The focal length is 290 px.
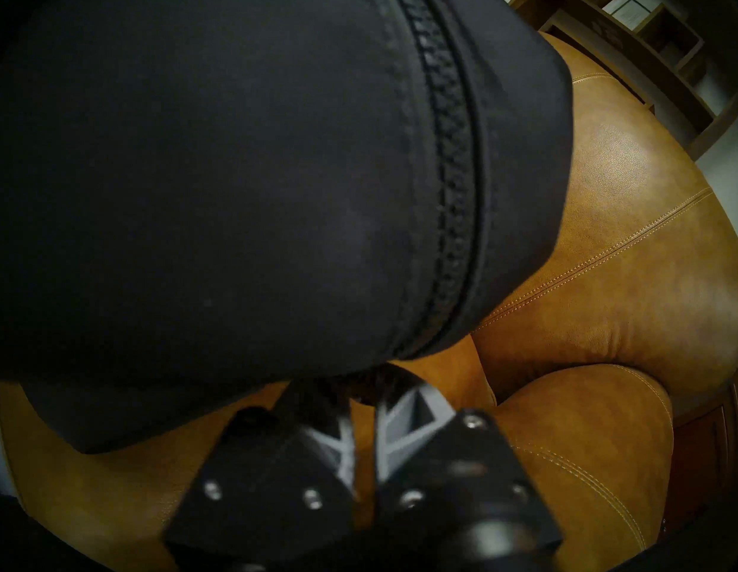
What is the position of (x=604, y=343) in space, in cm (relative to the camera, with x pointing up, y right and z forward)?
(-8.2, 33.8, 37.6)

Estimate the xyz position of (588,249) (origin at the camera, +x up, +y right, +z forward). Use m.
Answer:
(0.051, 0.310, 0.379)

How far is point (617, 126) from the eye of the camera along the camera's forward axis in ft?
1.252

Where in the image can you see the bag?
(191, 177)

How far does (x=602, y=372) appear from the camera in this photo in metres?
0.353

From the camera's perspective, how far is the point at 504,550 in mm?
40

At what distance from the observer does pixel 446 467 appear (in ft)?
0.201

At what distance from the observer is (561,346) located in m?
0.396

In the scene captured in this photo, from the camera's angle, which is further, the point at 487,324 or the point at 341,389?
the point at 487,324

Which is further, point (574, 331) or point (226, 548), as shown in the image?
point (574, 331)

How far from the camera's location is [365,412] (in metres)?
0.243

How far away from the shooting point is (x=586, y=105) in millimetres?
409

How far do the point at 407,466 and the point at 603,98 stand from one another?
0.631m

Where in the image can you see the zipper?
(450, 198)

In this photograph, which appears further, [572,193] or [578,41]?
[578,41]

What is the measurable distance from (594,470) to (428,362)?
17.9cm

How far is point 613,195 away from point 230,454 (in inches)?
20.53

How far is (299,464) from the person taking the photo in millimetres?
62

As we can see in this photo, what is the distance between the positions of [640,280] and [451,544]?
0.473 meters
